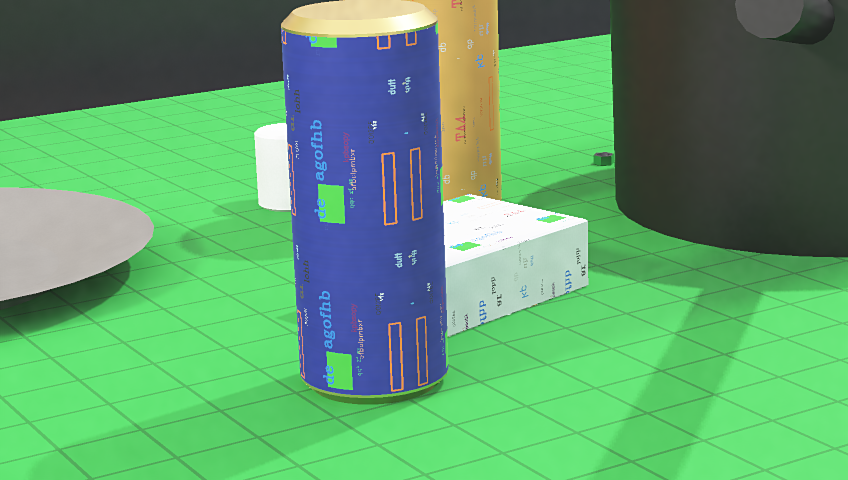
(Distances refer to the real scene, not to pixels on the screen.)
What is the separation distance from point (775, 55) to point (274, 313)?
0.23 m

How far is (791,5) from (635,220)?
0.26m

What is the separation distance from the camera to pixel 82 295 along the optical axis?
29.61 inches

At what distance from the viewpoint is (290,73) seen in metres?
0.60

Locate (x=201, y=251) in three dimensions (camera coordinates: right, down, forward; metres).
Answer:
(-0.101, 0.005, 0.809)

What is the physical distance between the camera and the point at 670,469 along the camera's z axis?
0.56 metres

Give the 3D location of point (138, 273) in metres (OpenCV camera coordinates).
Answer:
(-0.124, 0.015, 0.780)

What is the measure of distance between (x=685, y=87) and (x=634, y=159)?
0.06 metres

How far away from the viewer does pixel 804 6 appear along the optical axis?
580 mm

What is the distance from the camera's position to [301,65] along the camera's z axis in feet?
1.94

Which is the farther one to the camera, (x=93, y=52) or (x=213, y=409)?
(x=93, y=52)

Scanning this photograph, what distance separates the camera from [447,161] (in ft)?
2.68

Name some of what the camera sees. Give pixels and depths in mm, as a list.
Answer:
- nut [603, 159]: 937 mm

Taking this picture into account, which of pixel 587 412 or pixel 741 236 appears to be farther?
pixel 741 236

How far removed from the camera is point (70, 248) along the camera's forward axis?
797 mm

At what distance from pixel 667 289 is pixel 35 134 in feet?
1.54

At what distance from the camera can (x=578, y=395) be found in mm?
623
